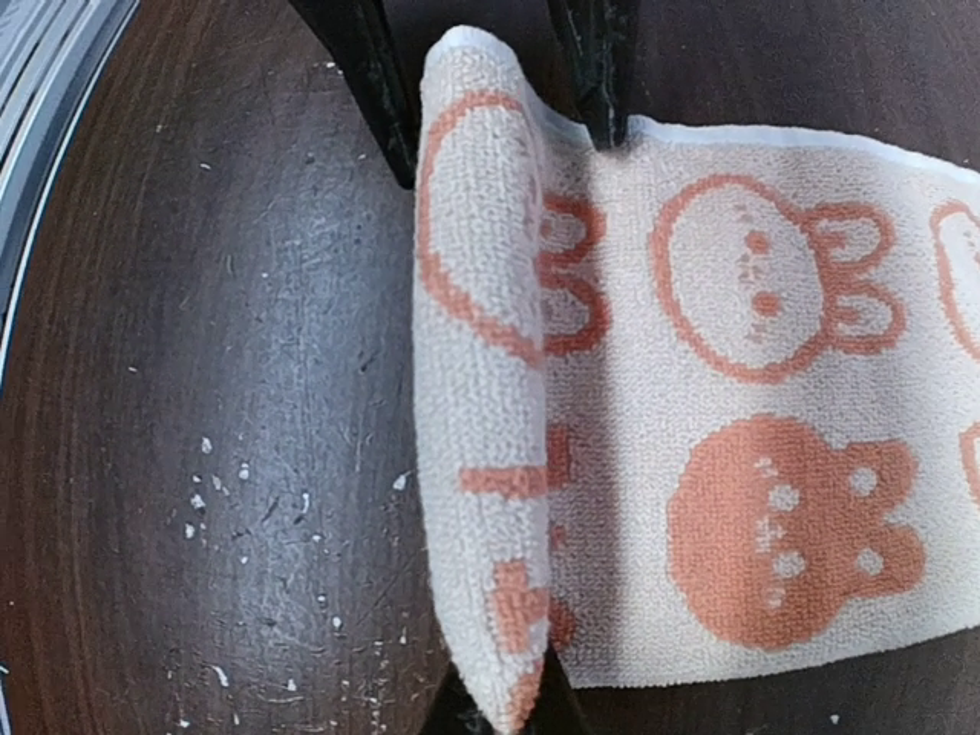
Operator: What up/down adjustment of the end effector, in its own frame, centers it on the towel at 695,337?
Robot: up: 5.0 centimetres
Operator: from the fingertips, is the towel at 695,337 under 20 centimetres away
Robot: yep
